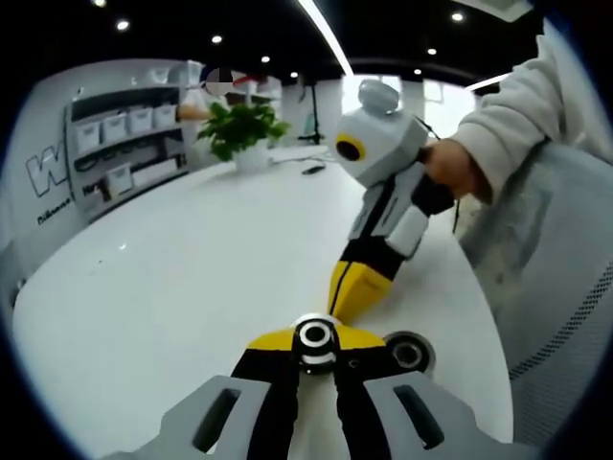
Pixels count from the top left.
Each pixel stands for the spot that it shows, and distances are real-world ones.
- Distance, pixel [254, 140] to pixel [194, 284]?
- 623 millimeters
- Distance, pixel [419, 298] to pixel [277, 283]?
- 138 millimeters
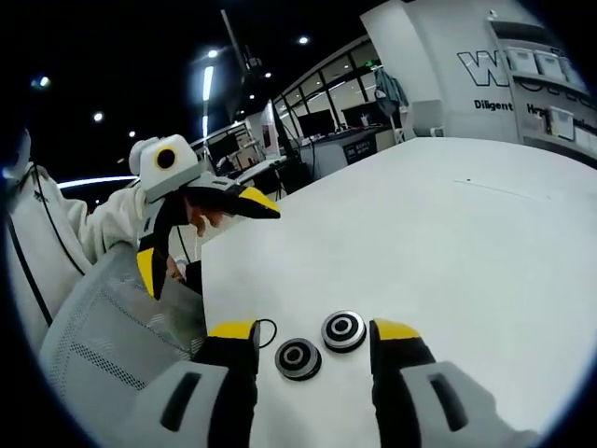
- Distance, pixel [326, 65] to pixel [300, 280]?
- 4435 millimeters
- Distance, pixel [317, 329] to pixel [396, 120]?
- 2594 millimeters
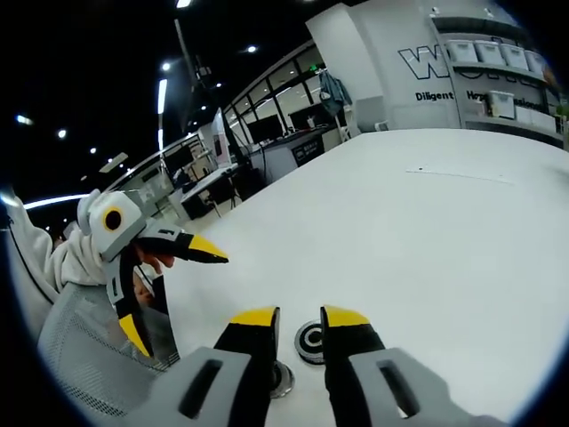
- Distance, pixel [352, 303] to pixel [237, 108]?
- 5436 millimeters
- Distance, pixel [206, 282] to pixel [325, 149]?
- 2279 millimeters
